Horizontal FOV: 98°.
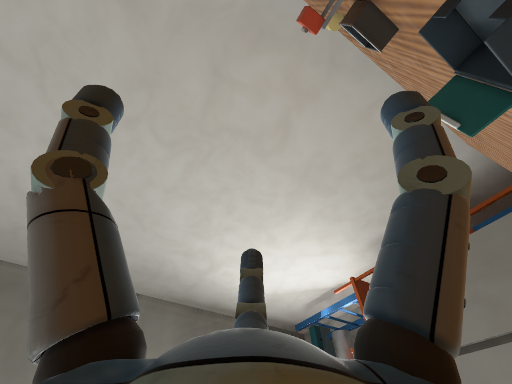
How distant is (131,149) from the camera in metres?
2.028

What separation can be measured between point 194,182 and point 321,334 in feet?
12.843

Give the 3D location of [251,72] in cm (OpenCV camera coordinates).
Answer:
(-3.3, -87.8, 163.2)

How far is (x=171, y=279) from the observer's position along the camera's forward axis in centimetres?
345.2

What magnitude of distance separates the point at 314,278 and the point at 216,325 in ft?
6.741

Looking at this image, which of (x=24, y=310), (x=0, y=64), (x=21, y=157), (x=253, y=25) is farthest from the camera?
(x=24, y=310)

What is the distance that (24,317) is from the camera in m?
2.866

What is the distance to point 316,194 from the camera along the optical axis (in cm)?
237.2

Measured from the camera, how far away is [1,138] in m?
1.957

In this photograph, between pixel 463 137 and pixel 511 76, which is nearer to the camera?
pixel 511 76

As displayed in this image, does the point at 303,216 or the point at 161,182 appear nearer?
the point at 161,182

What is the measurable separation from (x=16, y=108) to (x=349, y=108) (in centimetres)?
269.0

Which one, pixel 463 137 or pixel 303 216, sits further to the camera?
pixel 303 216

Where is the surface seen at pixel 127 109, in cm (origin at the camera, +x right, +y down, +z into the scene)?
(-104.1, -66.8, 180.0)

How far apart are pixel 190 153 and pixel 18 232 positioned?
257.8cm

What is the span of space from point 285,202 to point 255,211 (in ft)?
1.172

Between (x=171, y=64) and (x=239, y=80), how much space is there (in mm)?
496

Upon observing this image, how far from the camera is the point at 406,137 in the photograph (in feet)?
0.271

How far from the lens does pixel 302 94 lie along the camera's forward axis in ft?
5.676

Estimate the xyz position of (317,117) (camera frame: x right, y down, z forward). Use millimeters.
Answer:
(511, -619, 1845)

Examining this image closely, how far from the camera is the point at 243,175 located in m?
2.214

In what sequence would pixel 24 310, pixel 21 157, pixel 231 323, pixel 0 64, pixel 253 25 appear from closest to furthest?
pixel 253 25 < pixel 0 64 < pixel 21 157 < pixel 24 310 < pixel 231 323

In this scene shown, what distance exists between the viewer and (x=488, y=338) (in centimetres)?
151.6
